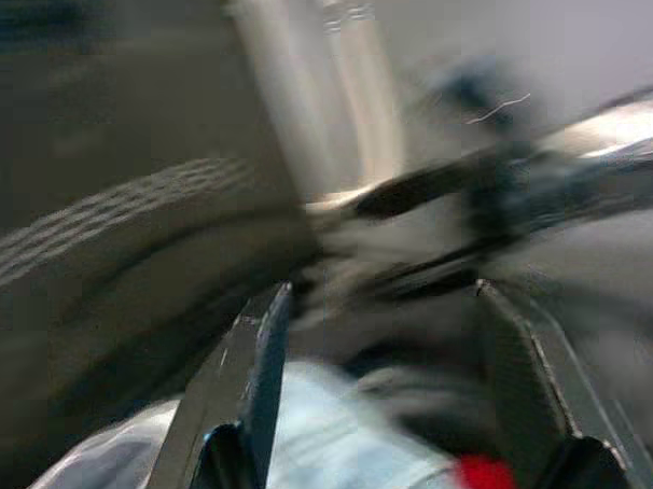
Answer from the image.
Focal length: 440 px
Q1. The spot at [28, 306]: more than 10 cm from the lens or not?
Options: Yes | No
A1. Yes

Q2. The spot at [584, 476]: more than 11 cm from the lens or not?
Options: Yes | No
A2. No

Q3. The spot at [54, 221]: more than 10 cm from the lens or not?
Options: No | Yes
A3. Yes

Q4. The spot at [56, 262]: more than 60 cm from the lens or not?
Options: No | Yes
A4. No

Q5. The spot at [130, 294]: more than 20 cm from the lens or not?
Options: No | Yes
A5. Yes

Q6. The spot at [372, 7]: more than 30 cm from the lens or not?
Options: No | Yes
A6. Yes

